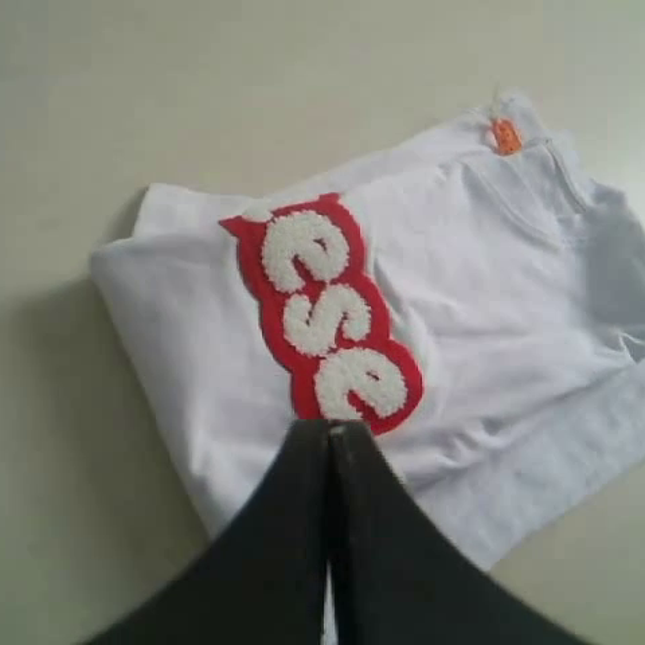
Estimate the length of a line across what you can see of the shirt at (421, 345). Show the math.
Physical span ~ 23.3 cm
Endpoints: (342, 167), (512, 548)
Apparent span = sqrt((512 - 342)**2 + (548 - 167)**2) = 417 px
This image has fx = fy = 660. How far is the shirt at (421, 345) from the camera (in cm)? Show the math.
Depth = focal length * physical span / apparent span = 660 * 23.3 / 417 = 36.9 cm
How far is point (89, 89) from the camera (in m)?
0.396
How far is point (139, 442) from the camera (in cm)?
31.7
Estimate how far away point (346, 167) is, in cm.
40.9
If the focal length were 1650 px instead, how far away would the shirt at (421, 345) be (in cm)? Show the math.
Depth = focal length * physical span / apparent span = 1650 * 23.3 / 417 = 92.2 cm
